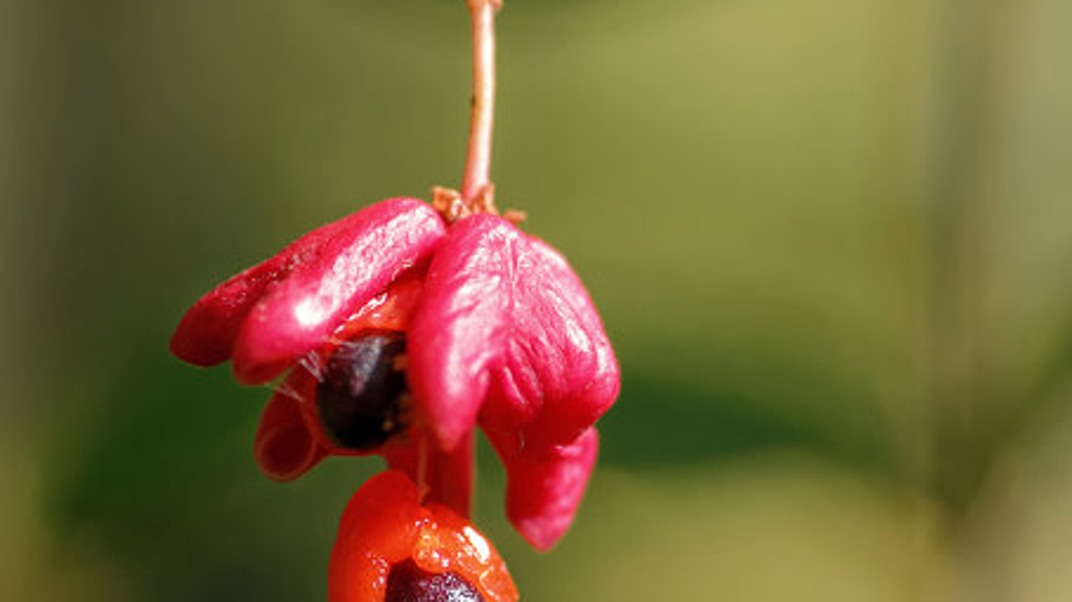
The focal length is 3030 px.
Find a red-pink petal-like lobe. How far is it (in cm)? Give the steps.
Location: (310, 263)
Edges: (171, 345), (435, 213)
Apparent size = sqrt((435 - 171)**2 + (345 - 213)**2) = 295 px
Physical size ~ 1.1 cm
Distance = focal length * physical size / apparent size = 3030 * 1.1 / 295 = 11.3 cm
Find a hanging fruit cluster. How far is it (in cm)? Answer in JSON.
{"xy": [421, 402], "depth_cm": 10.4}
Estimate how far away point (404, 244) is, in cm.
11.2
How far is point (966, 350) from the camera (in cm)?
18.7
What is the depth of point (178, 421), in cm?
17.5
